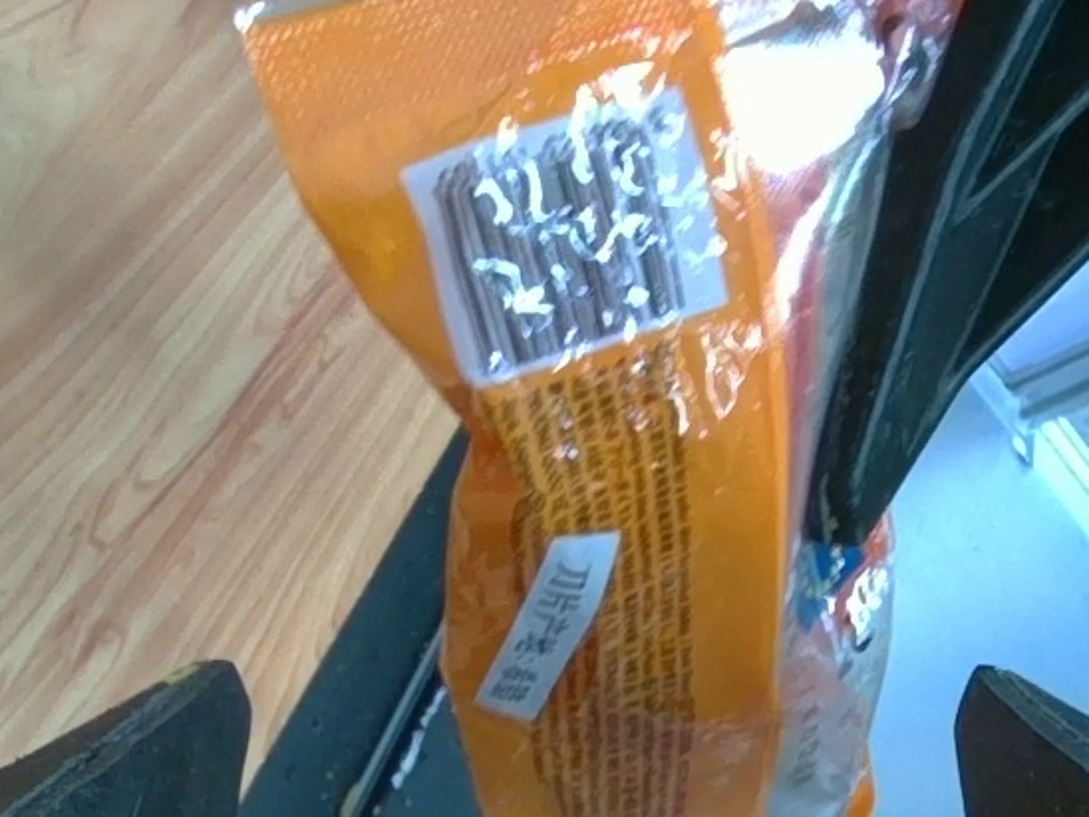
the barcode @ (565,203) grasp width ... 2.4 cm
sensor-to-barcode @ (565,203) distance ... 10.6 cm
the orange pack depth estimate ... 10.5 cm
